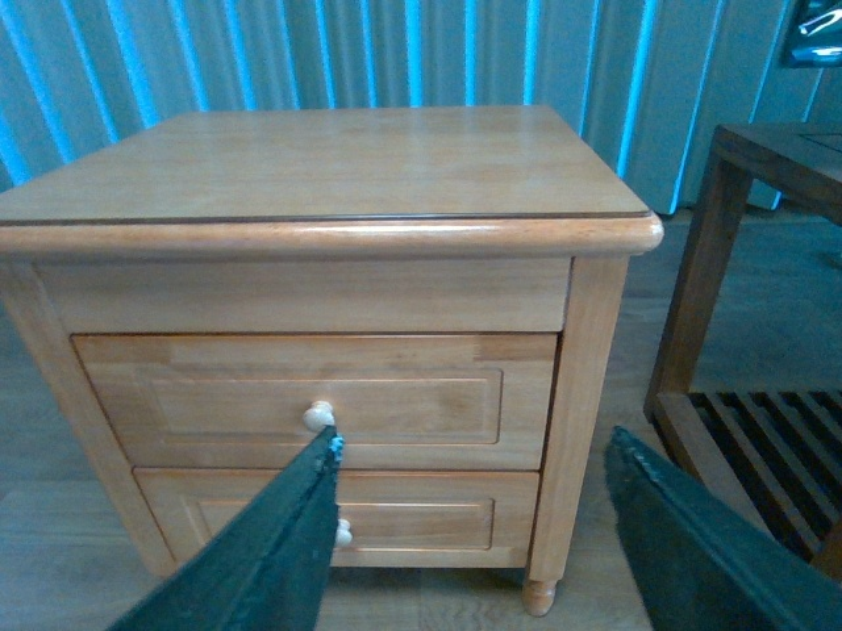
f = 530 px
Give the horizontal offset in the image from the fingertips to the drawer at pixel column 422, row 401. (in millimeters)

8 to the left

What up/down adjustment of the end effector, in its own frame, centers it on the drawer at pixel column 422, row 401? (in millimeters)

197 down

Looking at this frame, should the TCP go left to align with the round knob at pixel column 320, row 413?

yes

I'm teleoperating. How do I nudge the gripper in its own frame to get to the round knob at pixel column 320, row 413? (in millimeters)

88 to the left, 198 down, 244 forward

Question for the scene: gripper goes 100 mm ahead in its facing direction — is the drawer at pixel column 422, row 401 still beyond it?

yes

